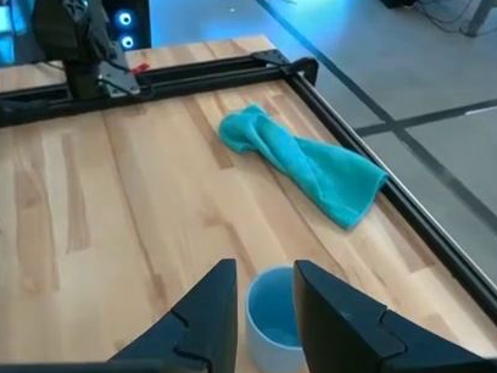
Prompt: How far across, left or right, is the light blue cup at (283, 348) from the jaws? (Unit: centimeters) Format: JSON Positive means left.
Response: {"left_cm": -2.6}

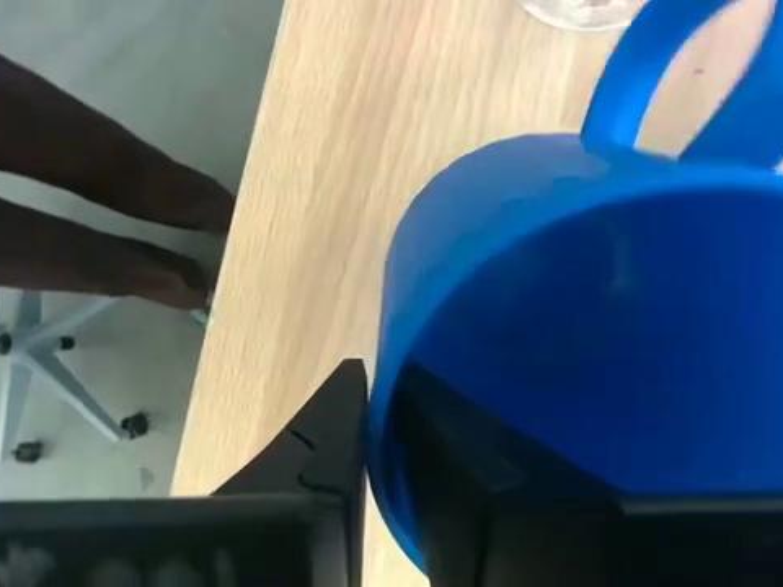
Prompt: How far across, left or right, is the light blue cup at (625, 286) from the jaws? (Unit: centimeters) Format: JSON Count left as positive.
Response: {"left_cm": -6.0}

